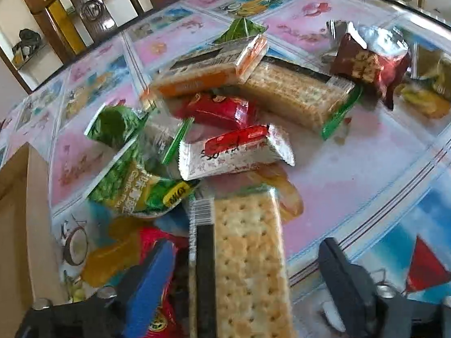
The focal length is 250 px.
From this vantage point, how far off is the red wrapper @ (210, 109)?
The depth is 18.0 centimetres.
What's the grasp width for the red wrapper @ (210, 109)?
About 2.5 centimetres, judging by the image.
